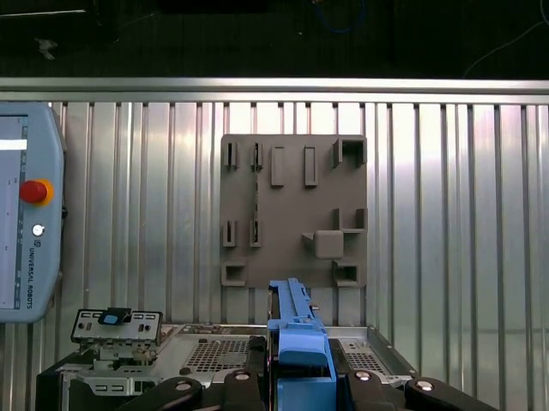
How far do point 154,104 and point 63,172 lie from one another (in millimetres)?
156

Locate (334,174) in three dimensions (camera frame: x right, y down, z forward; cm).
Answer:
(8.4, -5.0, 48.1)

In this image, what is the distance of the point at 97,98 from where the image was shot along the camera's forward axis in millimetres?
493

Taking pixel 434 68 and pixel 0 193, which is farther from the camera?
pixel 434 68

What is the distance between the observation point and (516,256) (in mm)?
489

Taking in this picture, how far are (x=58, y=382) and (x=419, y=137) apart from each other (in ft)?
1.72

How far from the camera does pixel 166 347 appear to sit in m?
0.39

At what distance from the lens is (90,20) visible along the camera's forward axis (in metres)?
1.21

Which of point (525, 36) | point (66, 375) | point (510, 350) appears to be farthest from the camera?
point (525, 36)

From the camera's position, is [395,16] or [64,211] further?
[395,16]

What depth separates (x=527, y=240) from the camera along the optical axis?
1.609 ft

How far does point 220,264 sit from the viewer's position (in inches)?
19.08

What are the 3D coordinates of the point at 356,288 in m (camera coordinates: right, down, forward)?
(0.116, 0.113, 0.483)

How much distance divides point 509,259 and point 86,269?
24.16 inches

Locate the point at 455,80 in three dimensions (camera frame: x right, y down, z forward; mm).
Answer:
(266, -190, 494)

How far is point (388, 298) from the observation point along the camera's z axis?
485mm

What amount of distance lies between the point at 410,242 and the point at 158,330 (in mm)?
354

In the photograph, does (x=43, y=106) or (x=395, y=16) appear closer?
(x=43, y=106)

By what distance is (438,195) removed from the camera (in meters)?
0.49

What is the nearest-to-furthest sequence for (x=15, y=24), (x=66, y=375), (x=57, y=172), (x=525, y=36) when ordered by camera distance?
(x=66, y=375) < (x=57, y=172) < (x=15, y=24) < (x=525, y=36)

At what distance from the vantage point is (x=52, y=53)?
1336mm

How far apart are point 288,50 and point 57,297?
47.50 inches

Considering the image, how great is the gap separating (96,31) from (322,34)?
87.3cm
